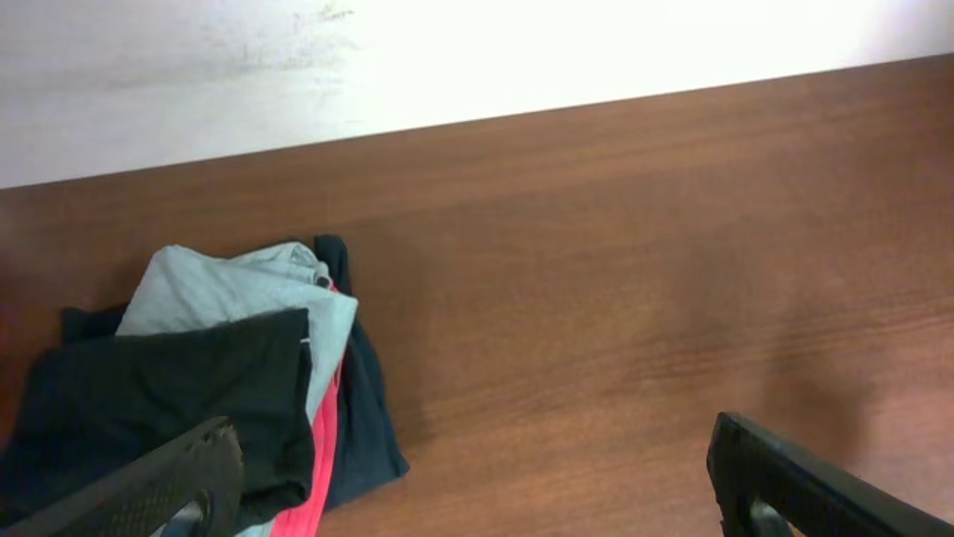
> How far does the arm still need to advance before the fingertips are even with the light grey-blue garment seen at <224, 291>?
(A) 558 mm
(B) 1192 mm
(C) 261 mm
C
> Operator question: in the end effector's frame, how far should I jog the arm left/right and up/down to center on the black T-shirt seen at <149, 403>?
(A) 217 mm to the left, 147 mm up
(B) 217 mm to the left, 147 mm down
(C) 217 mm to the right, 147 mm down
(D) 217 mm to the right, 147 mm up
B
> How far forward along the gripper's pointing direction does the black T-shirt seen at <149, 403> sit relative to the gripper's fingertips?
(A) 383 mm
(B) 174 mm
B
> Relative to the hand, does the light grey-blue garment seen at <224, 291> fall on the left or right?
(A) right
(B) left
B
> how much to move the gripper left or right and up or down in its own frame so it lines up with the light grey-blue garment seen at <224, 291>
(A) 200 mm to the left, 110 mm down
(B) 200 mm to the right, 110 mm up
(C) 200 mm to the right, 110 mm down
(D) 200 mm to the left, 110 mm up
A
